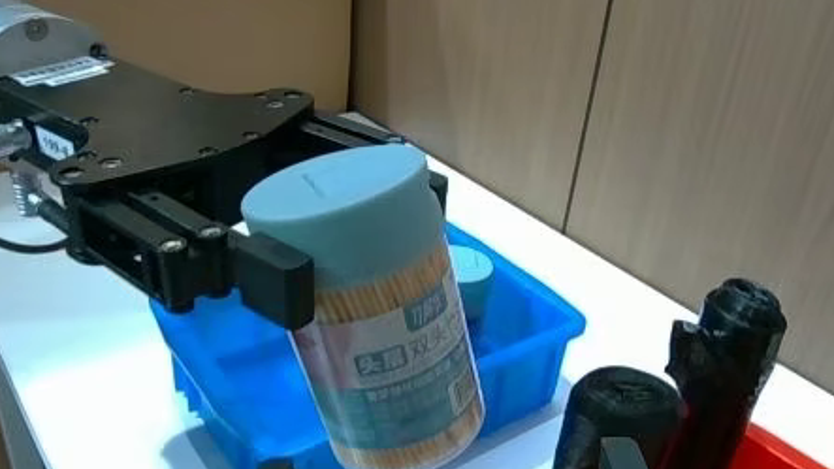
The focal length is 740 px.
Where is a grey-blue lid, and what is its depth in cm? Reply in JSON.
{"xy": [345, 215], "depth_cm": 16.7}
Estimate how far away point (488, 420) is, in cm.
48.4
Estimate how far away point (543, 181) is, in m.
0.76
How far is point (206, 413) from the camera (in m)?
0.46
